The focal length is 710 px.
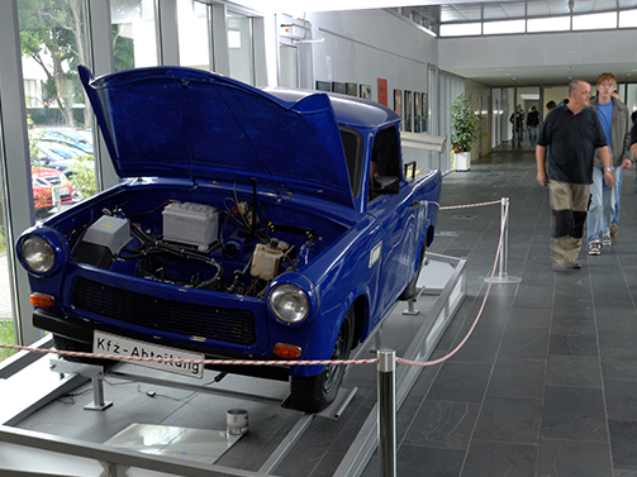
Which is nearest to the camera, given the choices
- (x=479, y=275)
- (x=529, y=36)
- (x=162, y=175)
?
(x=162, y=175)

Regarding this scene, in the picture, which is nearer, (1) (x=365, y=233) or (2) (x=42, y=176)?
(1) (x=365, y=233)

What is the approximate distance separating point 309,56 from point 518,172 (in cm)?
1036

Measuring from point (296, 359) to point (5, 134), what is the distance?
2.94 m

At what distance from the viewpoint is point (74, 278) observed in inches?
135

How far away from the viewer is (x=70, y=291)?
11.3 feet

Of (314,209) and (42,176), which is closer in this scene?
(314,209)

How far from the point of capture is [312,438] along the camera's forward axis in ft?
11.7

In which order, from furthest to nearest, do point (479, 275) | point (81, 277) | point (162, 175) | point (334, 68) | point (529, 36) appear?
1. point (529, 36)
2. point (334, 68)
3. point (479, 275)
4. point (162, 175)
5. point (81, 277)

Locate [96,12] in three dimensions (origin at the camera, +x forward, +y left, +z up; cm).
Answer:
(583, 180, 184)

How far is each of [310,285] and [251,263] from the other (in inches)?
29.8

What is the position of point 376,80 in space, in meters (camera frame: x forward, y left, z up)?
(13.38, -1.09, 2.97)

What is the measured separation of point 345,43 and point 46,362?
27.2ft

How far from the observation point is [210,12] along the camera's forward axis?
821 cm

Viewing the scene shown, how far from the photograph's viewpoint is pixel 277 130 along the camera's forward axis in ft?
11.6

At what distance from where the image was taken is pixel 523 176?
58.4 ft

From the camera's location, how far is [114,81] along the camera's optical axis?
3632 millimetres

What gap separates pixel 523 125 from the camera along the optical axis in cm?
3196

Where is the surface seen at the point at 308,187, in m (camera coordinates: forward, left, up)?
(3.80, 0.05, 0.27)

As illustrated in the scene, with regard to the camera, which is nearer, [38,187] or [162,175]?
[162,175]

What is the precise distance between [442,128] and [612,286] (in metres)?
14.0

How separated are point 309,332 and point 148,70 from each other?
1.52 m

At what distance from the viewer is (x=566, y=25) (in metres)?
18.6
